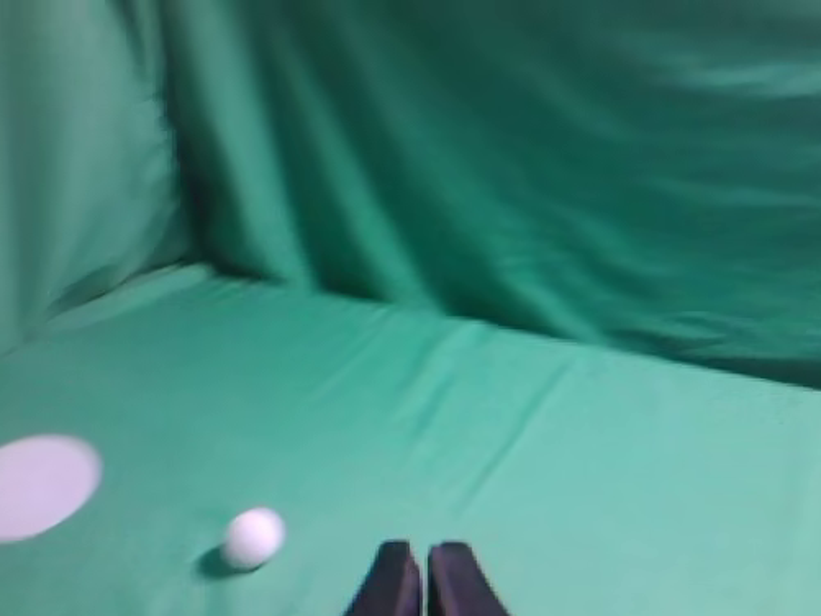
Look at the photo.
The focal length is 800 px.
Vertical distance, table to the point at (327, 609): 0.0 centimeters
